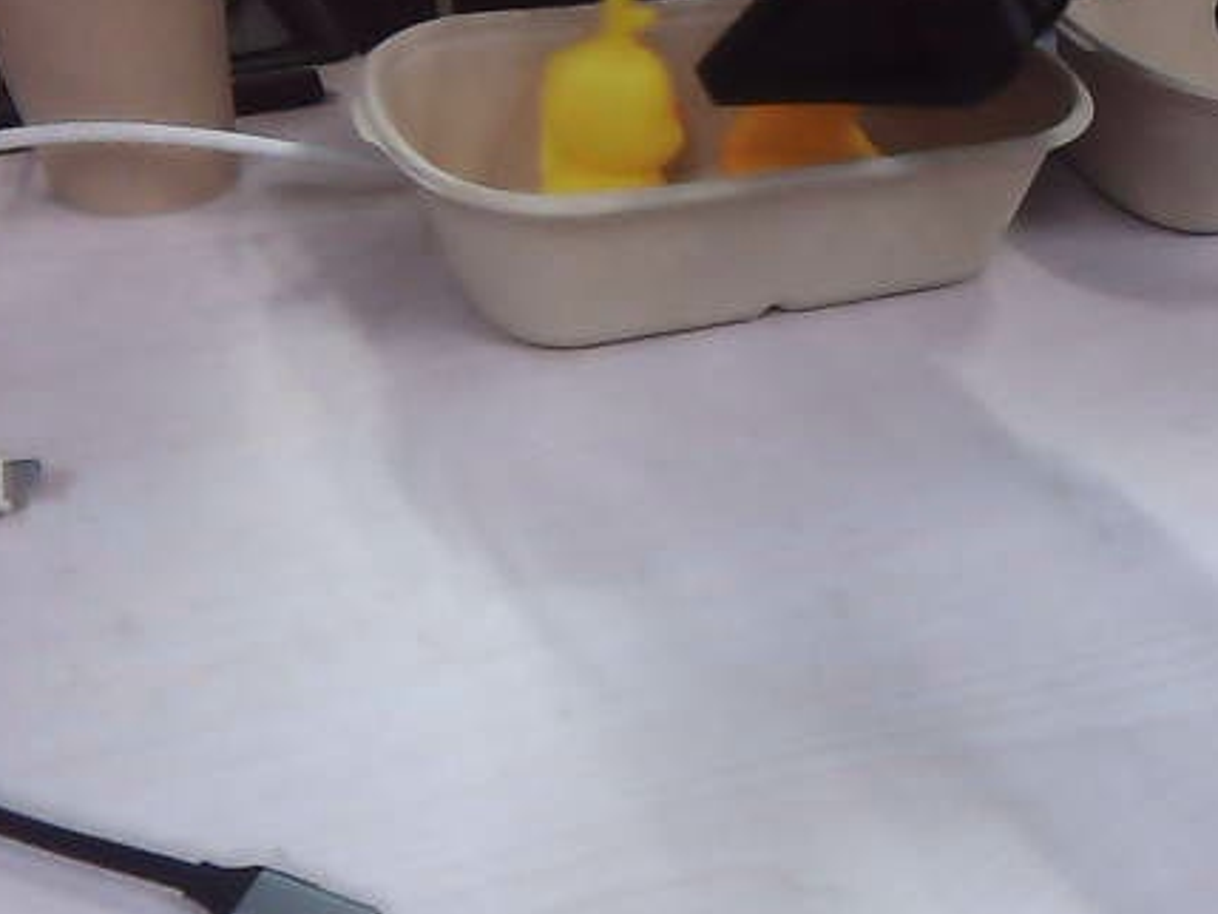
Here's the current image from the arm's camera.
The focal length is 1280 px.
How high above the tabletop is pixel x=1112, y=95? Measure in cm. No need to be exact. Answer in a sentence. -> It's 4 centimeters up.
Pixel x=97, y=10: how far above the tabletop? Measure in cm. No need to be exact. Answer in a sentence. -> It's 6 centimeters up.
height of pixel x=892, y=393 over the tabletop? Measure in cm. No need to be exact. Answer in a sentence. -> Its height is 0 centimeters.
